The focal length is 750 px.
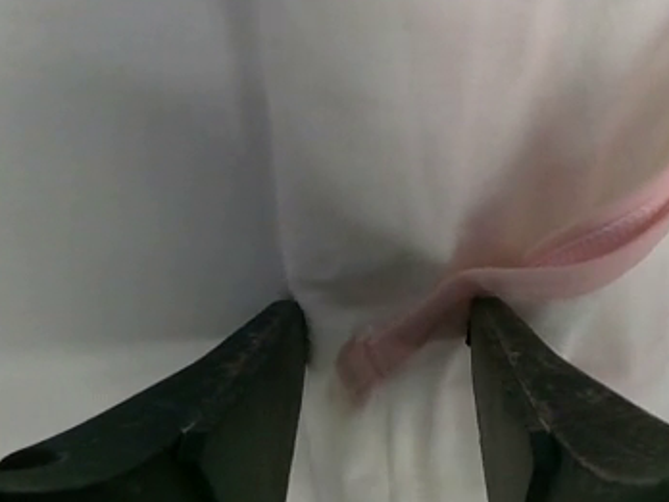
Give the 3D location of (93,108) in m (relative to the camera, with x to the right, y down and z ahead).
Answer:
(-0.037, -0.022, 0.120)

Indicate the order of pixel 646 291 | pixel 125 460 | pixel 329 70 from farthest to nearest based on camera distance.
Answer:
pixel 646 291 → pixel 329 70 → pixel 125 460

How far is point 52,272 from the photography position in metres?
0.135

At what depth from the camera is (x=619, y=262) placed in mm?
155

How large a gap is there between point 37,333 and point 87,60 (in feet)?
0.174

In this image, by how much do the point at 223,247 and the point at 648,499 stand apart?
10.4 centimetres

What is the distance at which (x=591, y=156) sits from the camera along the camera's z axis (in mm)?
138

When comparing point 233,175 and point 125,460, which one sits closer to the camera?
point 125,460

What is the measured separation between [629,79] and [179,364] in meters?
0.101

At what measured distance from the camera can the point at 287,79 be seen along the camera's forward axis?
0.121m

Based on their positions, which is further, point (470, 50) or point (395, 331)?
point (395, 331)

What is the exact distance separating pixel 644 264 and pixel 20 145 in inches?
4.87

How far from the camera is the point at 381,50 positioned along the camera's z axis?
0.393 ft

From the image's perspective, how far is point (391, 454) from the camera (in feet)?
0.548

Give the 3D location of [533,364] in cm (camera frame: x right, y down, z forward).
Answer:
(2.8, 1.6, 10.2)

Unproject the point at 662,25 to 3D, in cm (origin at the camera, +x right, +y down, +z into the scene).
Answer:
(5.7, -3.9, 12.5)

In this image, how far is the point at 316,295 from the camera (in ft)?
0.477

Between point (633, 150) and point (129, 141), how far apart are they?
9.1 cm

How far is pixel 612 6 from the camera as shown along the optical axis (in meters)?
0.121

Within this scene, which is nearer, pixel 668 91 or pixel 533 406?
pixel 533 406

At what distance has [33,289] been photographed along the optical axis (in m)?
0.136

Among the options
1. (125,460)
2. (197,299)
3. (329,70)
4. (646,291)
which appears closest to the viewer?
(125,460)
